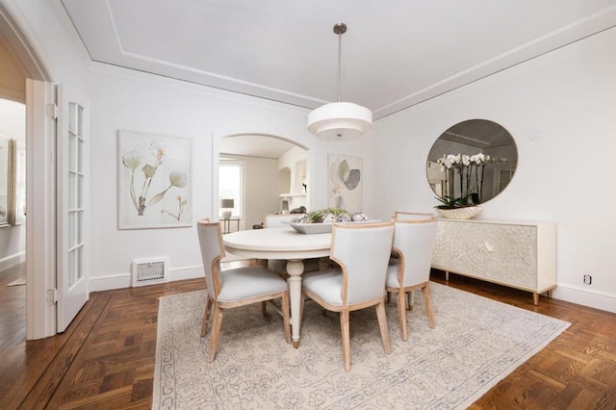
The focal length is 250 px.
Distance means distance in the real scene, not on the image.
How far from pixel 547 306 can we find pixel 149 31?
4.64 metres

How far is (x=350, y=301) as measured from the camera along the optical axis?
5.12 ft

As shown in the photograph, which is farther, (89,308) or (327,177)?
(327,177)

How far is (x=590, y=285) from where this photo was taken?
245 cm

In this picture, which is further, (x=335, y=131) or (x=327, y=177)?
(x=327, y=177)

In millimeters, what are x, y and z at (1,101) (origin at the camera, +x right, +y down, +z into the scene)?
(-4529, -1529, 3734)

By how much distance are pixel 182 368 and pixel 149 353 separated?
0.33 m

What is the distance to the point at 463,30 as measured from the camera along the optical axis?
237cm

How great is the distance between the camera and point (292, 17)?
222 cm

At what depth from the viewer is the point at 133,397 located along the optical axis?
1309 mm

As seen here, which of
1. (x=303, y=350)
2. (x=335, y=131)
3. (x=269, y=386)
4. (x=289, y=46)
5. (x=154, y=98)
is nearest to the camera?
(x=269, y=386)

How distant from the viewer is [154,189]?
3.13 metres

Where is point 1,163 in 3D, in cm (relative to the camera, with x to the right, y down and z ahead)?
(-453, -62, 374)

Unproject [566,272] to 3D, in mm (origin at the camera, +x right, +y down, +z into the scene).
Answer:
(2656, 697, 2598)

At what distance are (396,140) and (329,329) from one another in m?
3.49

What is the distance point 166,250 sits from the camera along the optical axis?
320 cm

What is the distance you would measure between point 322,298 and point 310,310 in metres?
0.80

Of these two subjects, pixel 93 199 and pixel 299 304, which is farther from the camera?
pixel 93 199

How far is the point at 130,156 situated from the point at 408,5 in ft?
10.7

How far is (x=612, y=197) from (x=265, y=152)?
23.2 feet

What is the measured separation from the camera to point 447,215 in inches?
131

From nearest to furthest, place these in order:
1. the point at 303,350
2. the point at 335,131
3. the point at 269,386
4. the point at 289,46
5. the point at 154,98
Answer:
the point at 269,386 → the point at 303,350 → the point at 335,131 → the point at 289,46 → the point at 154,98

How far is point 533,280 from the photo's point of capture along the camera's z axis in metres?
2.46
